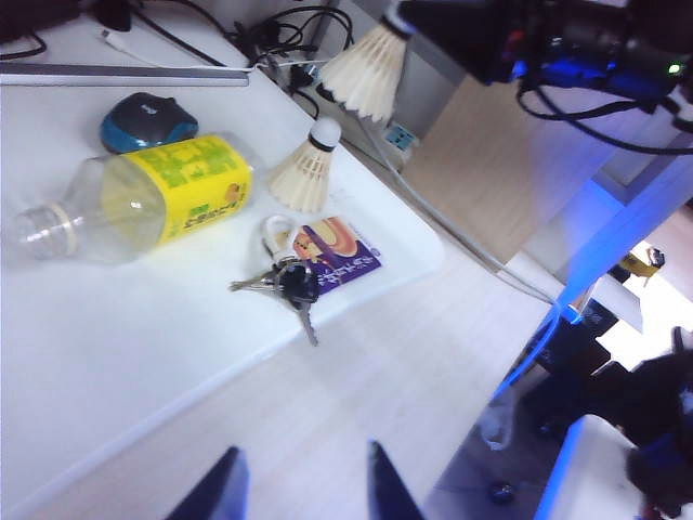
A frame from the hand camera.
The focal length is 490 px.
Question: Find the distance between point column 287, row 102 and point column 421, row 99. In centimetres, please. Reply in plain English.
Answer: A string stretched from point column 287, row 102 to point column 421, row 99 would measure 28.3 centimetres.

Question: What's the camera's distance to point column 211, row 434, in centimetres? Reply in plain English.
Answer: Seen from the camera, point column 211, row 434 lies at a depth of 33.6 centimetres.

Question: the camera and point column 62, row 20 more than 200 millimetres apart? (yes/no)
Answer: Yes.

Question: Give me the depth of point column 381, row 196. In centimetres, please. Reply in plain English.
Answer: From the lens, point column 381, row 196 is about 56.1 centimetres away.

